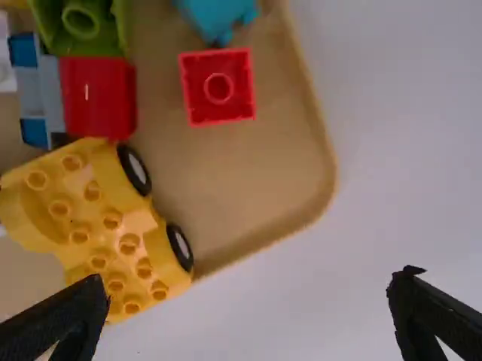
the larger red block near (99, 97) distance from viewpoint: 4.8 inches.
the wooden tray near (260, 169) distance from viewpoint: 6.8 inches.
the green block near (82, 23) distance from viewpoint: 4.7 inches.
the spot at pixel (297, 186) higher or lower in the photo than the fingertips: Higher.
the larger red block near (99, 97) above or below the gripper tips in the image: Above.
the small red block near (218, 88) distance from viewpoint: 5.3 inches.
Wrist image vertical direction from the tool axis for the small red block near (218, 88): Up.
